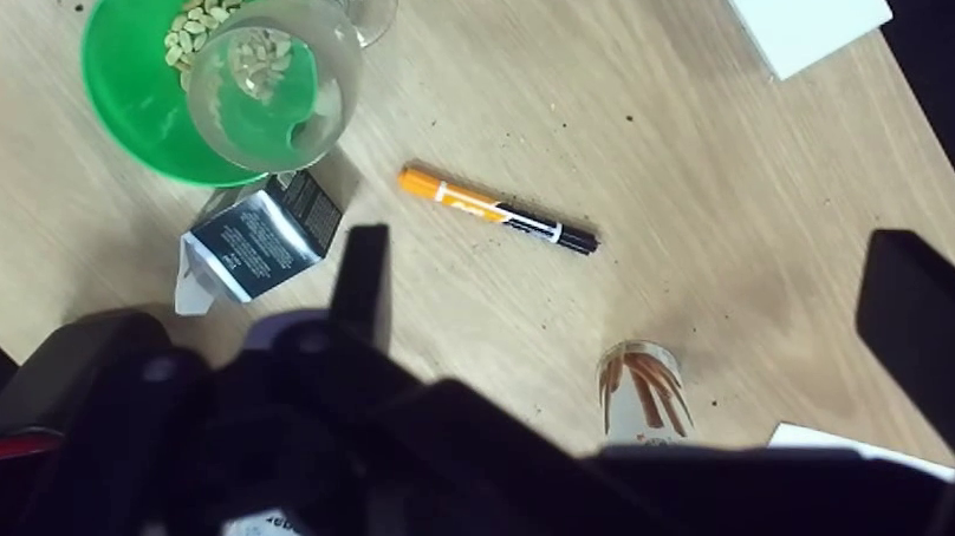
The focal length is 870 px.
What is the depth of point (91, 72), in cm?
58.1
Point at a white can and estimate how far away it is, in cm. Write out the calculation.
Pixel: (645, 416)
Edge pixels: (600, 399), (681, 388)
Size in pixels = √((681 - 600)² + (399 - 388)²) = 82 px
True size ≈ 6.1 cm
Depth = focal length · true size / size in pixels = 870 · 6.1 / 82 = 64.7 cm
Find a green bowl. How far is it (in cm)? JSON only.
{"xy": [136, 93], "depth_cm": 61.3}
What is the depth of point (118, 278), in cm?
71.8
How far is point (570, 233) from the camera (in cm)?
65.6
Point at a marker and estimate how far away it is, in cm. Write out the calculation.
Pixel: (420, 182)
Edge pixels: (399, 175), (595, 246)
Size in pixels = √((595 - 399)² + (246 - 175)²) = 208 px
True size ≈ 15.8 cm
Depth = focal length · true size / size in pixels = 870 · 15.8 / 208 = 66.1 cm
